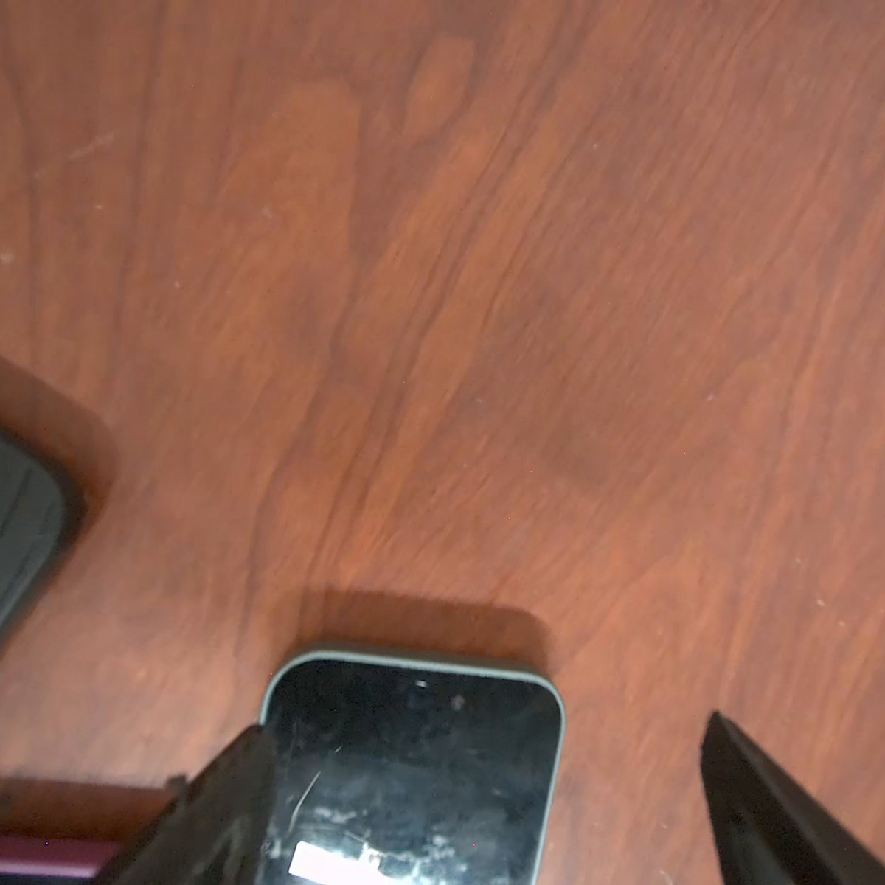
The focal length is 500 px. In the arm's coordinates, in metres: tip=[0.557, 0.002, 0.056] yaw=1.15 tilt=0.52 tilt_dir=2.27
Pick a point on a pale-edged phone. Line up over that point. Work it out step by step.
Pale-edged phone: at (414, 765)
Where the gripper would land: (463, 667)
Error right in the image ≈ -0.012 m
Error up in the image ≈ -0.022 m
Image right, in the arm's axes = (cos(yaw), sin(yaw)) = (cos(1.15), sin(1.15)) = (0.408, 0.913)
Image up, in the arm's axes = (-sin(yaw), cos(yaw)) = (-0.913, 0.408)
Move = error right × image right + error up × image up = -0.012 × (0.408, 0.913) + (-0.022) × (-0.913, 0.408) = (0.015, -0.020) m
Target = tip + move = (0.557, 0.002) + (0.015, -0.020) = (0.572, -0.018) m
Length of the move = √(0.015² + (-0.020)²) = 0.025 m
Lined up already (within 0.02 m)? 0.025 ≥ 0.02, so no
